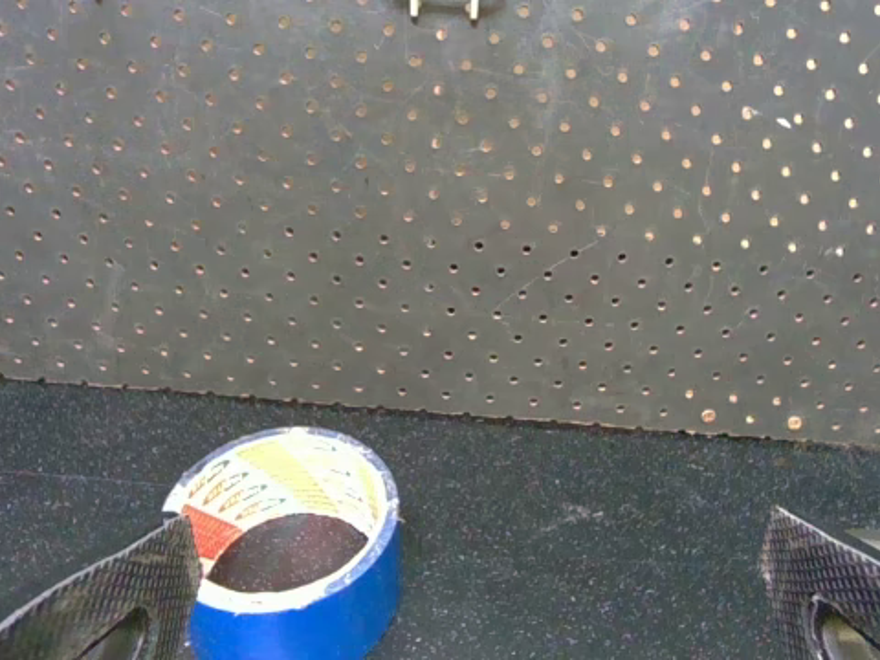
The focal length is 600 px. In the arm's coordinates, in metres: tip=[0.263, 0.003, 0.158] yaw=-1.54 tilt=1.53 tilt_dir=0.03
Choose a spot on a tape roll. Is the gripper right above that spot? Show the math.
Tape roll: pixel (288, 539)
Going straight down, the gripper lands: below the picture
Gap right in the picture: about -0.080 m
Gap up in the picture: about 0.119 m
Picture right, in the arm's axes = (cos(yaw), sin(yaw)) = (cos(-1.54), sin(-1.54)) = (0.031, -1.000)
Picture up, in the arm's axes = (-sin(yaw), cos(yaw)) = (1.000, 0.031)
Move = gap right * picture right + gap up * picture up = -0.080 * (0.031, -1.000) + 0.119 * (1.000, 0.031) = (0.117, 0.084) m
New position = tip + move = (0.263, 0.003) + (0.117, 0.084) = (0.380, 0.087) m
Distance to move = sqrt(0.117^2 + 0.084^2) = 0.144 m
Lined up (within 0.02 m)? 0.144 >= 0.02, so no
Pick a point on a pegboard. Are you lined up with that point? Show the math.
Pegboard: pixel (503, 219)
Going straight down, the gripper lands: below the picture
Gap right in the picture: about 0.010 m
Gap up in the picture: about 0.232 m
Picture right, in the arm's axes = (cos(yaw), sin(yaw)) = (cos(-1.54), sin(-1.54)) = (0.031, -1.000)
Picture up, in the arm's axes = (-sin(yaw), cos(yaw)) = (1.000, 0.031)
Move = gap right * picture right + gap up * picture up = 0.010 * (0.031, -1.000) + 0.232 * (1.000, 0.031) = (0.232, -0.003) m
New position = tip + move = (0.263, 0.003) + (0.232, -0.003) = (0.495, 0.000) m
Distance to move = sqrt(0.232^2 + (-0.003)^2) = 0.232 m
Lined up (within 0.02 m)? 0.232 >= 0.02, so no
